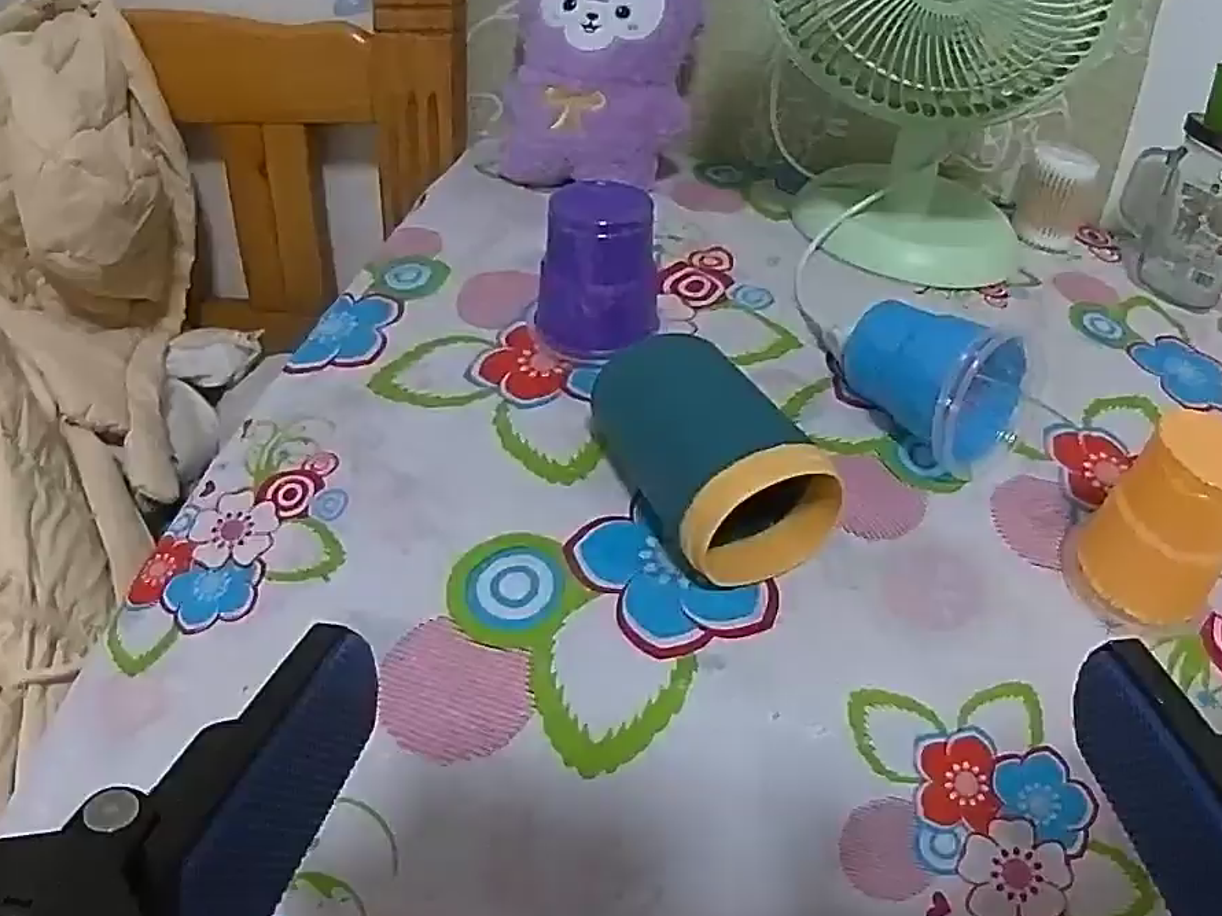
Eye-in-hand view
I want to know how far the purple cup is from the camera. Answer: 41 centimeters.
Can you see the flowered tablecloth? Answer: Yep.
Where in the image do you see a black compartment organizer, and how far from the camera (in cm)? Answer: The camera can't see the black compartment organizer from here.
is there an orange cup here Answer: Yep.
